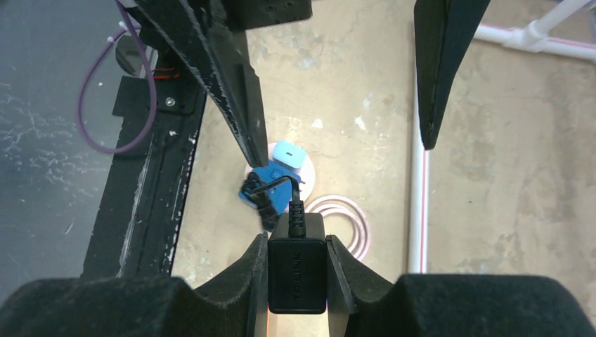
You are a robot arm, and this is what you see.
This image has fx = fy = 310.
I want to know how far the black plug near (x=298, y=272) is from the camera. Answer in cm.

About 12.7 cm.

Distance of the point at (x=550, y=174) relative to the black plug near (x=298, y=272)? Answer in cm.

About 57.9 cm.

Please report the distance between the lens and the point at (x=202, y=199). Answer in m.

About 0.447 m.

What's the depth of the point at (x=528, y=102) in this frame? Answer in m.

About 0.542 m.

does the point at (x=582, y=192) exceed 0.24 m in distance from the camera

Yes.

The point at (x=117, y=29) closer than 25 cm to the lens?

No.

